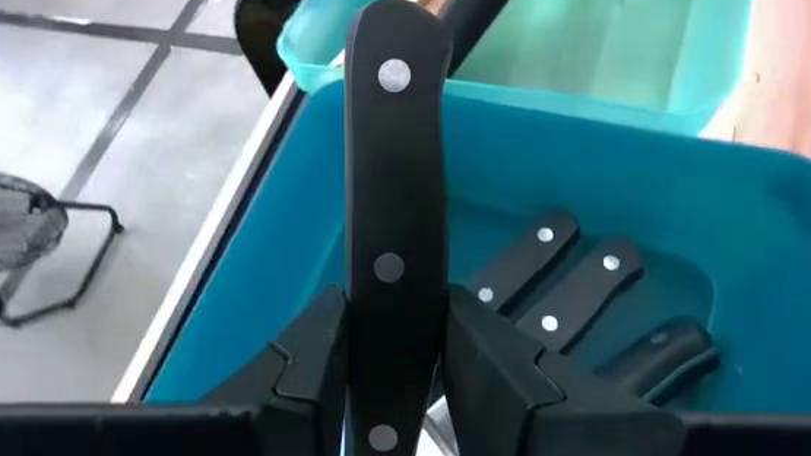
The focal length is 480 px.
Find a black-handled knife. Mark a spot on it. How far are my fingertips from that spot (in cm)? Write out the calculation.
Where the fingertips would meet: pixel (393, 317), depth ≈ 11.0 cm
Black-handled knife: pixel (399, 47), depth ≈ 8.9 cm
Forward = object depth − fingertip depth = 8.9 − 11.0 = -2.1 cm
Right of the fingertips ≈ -0.1 cm
Down from the fingertips ≈ -5.4 cm
Total distance = √(forward² + right² + down²) = √((-2.1)² + (-0.1)² + (-5.4)²) = 5.8 cm
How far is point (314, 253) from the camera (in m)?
0.238
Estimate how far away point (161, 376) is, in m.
0.168
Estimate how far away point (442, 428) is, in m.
0.179
